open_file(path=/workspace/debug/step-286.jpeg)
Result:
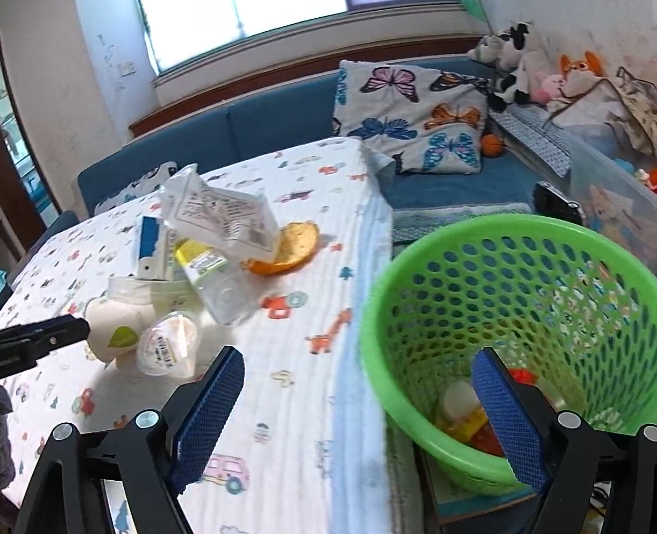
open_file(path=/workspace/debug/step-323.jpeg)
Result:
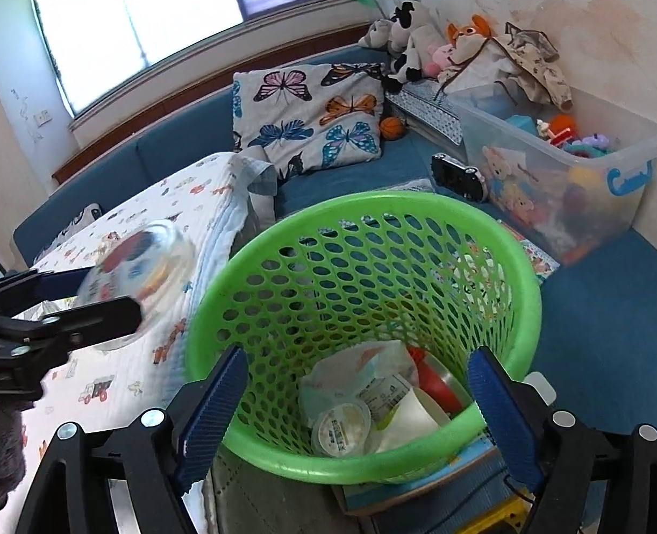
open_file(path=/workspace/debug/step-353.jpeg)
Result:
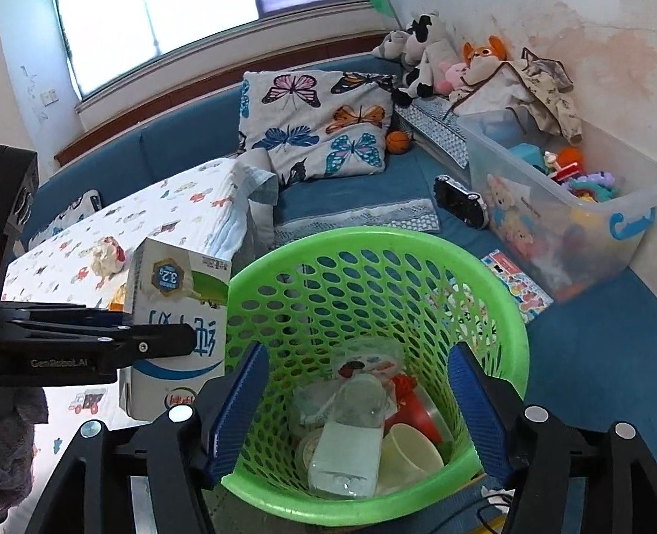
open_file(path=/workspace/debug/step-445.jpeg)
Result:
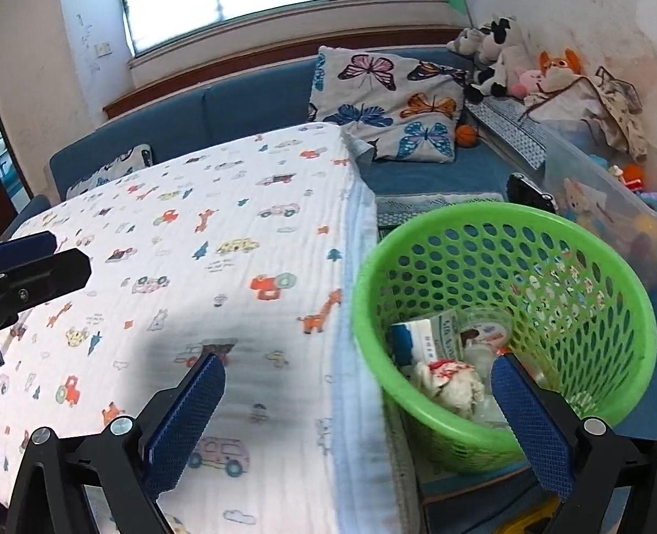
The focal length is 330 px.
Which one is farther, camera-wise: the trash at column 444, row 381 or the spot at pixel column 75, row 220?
The spot at pixel column 75, row 220.
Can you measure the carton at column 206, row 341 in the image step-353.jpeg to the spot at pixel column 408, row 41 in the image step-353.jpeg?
~1270 mm.
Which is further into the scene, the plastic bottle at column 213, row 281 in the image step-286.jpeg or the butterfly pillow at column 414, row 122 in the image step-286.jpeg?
The butterfly pillow.
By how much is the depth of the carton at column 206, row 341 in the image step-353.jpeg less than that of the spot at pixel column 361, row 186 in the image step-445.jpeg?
231 mm.
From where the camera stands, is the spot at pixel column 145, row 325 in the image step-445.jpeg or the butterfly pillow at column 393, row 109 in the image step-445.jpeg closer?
The spot at pixel column 145, row 325 in the image step-445.jpeg.
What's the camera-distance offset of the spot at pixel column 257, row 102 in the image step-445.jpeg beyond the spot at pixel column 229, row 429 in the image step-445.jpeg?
~1021 mm.
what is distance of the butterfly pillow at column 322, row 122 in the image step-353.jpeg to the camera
~1124 mm.
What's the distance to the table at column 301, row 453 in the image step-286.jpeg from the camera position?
~189 mm.
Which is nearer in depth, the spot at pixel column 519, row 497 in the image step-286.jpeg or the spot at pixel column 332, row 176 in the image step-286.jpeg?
The spot at pixel column 519, row 497 in the image step-286.jpeg.
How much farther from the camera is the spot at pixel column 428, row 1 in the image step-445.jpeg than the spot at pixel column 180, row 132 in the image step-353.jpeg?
238 mm.
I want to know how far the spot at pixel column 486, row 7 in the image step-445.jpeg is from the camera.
~1033 mm.
